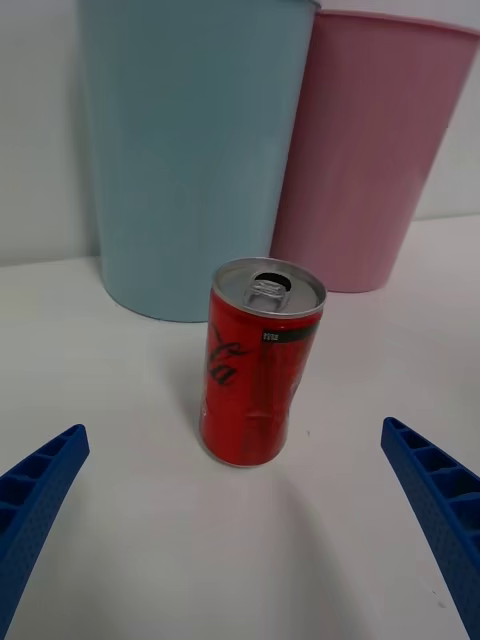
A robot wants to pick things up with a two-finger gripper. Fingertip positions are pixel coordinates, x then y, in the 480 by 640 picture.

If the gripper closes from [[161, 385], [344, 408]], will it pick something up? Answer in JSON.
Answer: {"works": false, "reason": "slips"}

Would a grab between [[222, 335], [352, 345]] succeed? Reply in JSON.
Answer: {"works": false, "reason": "finger_hits_object"}

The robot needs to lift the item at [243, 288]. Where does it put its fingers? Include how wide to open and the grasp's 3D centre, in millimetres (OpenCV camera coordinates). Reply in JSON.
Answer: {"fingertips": [[187, 326], [337, 348]], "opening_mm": 73, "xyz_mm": [11, 7, 191]}

